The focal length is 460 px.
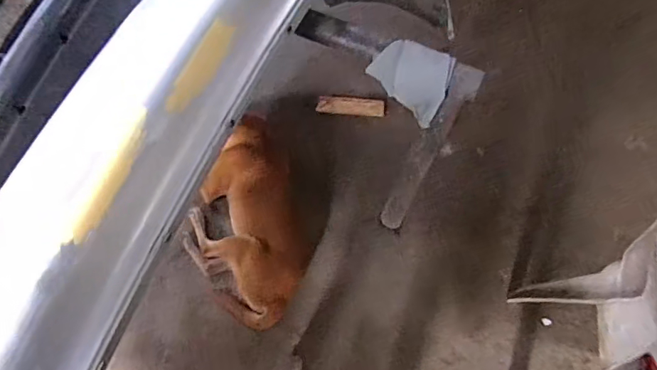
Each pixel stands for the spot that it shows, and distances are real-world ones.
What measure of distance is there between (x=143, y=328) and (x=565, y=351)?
1079 mm

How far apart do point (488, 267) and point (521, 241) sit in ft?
0.383

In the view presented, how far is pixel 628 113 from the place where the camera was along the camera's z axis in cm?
151.6

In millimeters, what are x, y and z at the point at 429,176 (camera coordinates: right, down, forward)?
(280, -23, 1283)

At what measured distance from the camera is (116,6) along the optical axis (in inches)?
37.89

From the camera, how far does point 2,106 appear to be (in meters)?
0.787

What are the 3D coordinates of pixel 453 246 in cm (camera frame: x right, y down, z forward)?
(34.6, 17.1, 128.8)

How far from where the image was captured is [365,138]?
148.8 cm

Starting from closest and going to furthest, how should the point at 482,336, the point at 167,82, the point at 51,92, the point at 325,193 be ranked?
the point at 167,82
the point at 51,92
the point at 482,336
the point at 325,193

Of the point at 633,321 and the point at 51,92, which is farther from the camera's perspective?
the point at 51,92

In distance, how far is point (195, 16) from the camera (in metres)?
0.708

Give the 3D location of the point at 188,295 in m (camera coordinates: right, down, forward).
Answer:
(-0.377, 0.297, 1.247)

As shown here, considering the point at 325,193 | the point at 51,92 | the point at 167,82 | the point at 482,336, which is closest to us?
the point at 167,82

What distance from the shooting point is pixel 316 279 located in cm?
126.6

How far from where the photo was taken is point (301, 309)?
4.051ft

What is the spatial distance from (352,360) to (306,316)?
18.5 cm

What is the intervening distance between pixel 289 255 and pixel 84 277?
0.691 metres

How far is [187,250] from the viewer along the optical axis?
127.4 centimetres

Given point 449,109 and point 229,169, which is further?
point 229,169

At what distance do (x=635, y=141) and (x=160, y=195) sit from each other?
150.0cm

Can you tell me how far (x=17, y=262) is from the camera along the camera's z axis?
0.667 meters

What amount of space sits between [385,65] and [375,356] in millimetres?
798

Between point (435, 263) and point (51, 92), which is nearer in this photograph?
point (51, 92)
